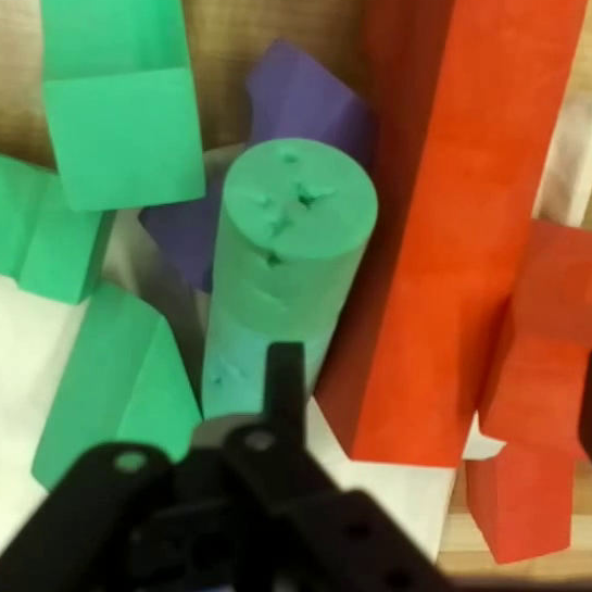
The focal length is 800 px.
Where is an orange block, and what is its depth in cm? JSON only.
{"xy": [520, 482], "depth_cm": 35.1}
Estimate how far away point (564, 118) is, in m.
0.26
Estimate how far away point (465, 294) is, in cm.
22.1
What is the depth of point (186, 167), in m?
0.21
